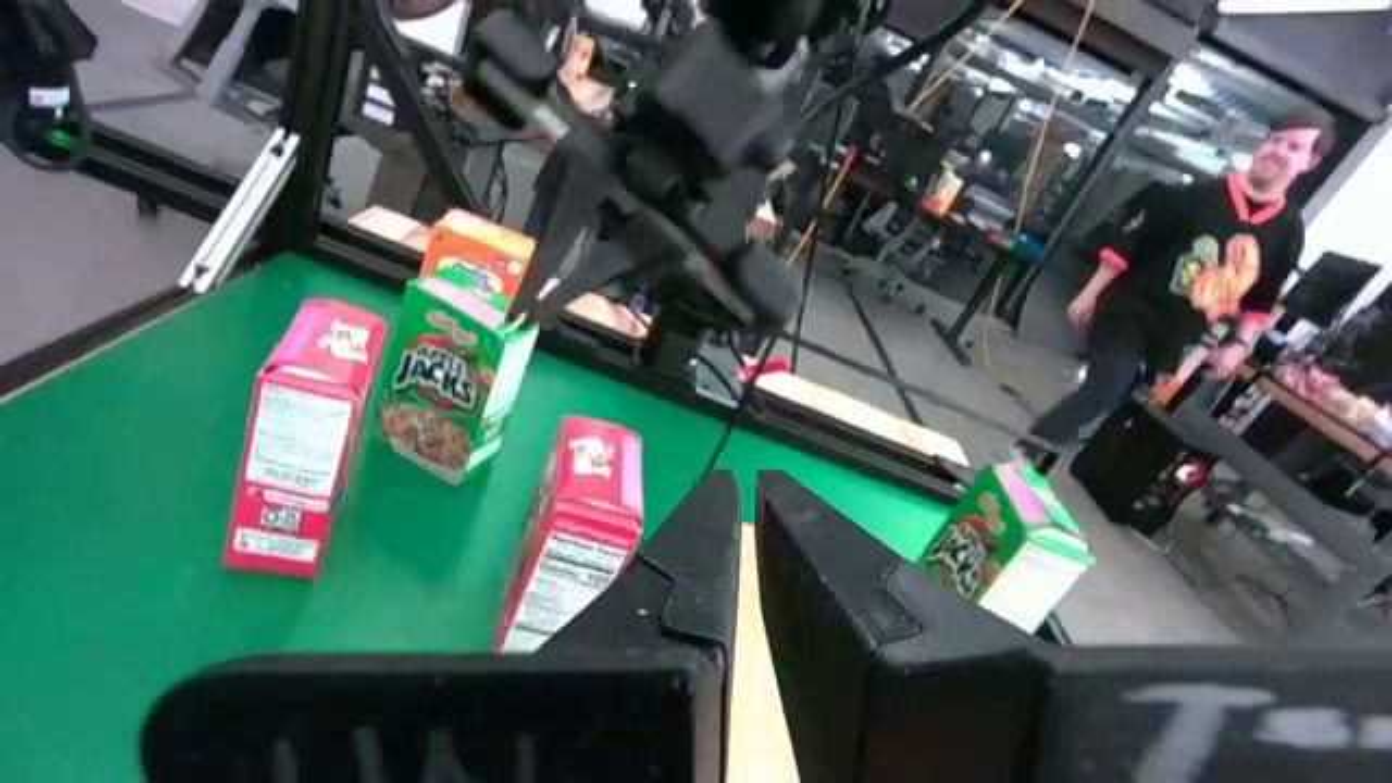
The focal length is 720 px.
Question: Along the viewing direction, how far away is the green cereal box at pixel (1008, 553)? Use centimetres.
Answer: 36.9 cm

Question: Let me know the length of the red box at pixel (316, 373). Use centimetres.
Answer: 13.7 cm

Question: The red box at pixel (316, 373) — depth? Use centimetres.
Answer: 30.6 cm

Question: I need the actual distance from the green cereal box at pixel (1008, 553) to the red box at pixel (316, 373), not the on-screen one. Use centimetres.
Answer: 34.5 cm

